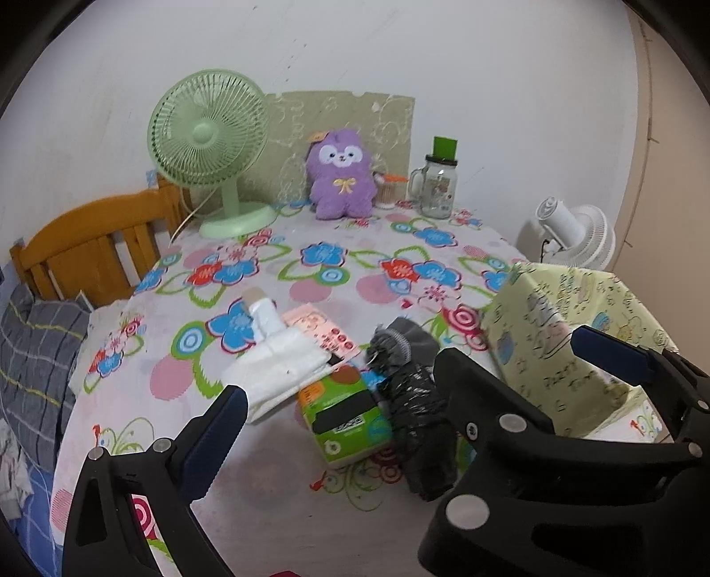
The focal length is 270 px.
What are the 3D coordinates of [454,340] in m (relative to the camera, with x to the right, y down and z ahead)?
(0.105, 0.033, 0.283)

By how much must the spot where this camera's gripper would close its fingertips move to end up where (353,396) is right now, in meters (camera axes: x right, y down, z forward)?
(-0.003, 0.030, 0.070)

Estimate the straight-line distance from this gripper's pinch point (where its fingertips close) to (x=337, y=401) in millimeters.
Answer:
76

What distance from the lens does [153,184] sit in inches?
19.24

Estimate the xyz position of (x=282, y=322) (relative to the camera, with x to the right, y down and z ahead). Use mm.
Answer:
(-78, 13, 277)

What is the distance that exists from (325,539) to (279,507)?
3.9 centimetres

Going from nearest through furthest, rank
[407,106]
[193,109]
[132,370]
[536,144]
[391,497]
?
[391,497]
[132,370]
[193,109]
[407,106]
[536,144]

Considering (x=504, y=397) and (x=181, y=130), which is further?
(x=181, y=130)

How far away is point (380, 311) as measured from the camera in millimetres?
317

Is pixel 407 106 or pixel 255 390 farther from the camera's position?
pixel 407 106

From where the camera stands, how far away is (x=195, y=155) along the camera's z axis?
12.82 inches

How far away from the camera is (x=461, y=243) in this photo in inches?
18.93

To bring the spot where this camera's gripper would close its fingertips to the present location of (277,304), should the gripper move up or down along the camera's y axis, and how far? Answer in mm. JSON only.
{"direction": "up", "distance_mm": 41}

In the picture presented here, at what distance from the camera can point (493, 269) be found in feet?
1.340

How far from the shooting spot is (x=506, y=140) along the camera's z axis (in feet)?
1.930

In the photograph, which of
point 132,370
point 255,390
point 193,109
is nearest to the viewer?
point 255,390

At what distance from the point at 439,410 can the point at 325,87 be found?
65.4 cm

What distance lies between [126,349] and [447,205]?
2.078ft

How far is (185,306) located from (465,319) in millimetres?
356

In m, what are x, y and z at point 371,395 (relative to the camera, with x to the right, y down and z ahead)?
(0.010, 0.066, 0.204)

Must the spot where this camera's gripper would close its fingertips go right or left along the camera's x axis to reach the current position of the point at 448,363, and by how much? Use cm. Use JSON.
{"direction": "right", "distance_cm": 3.2}

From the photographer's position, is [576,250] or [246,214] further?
[576,250]

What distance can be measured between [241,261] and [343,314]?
8.17 inches

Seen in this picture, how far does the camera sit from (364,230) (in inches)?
19.58

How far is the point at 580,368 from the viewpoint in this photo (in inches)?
5.35

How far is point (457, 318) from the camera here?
0.310 m

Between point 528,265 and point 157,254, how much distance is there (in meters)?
0.828
